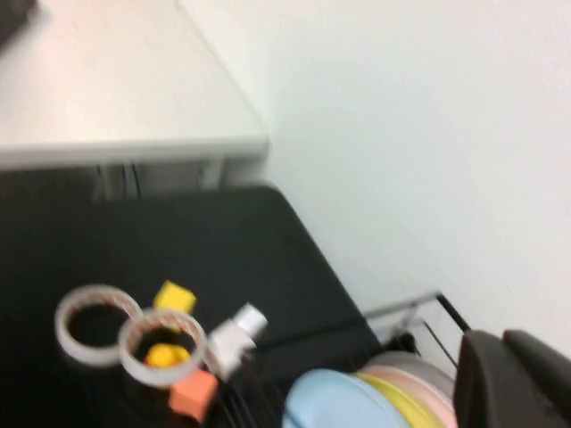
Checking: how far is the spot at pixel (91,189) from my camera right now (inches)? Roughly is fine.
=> roughly 35 inches
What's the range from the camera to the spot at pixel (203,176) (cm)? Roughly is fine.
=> roughly 101 centimeters
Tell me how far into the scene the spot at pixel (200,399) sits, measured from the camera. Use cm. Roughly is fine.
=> roughly 57 centimeters
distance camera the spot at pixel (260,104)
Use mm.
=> roughly 1003 millimeters
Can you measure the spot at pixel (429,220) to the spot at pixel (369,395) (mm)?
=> roughly 249 millimeters
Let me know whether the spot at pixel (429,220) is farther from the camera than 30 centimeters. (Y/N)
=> Y
